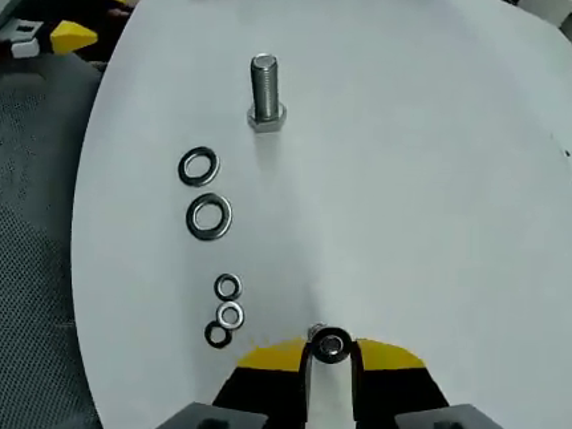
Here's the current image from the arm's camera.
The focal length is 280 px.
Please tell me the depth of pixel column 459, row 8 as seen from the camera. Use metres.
0.347
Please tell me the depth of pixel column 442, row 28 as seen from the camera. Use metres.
0.307
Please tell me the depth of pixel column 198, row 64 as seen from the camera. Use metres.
0.269
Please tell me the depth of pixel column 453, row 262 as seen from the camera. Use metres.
0.186
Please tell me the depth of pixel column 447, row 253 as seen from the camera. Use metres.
0.189
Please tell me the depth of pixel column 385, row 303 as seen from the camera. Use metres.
0.178
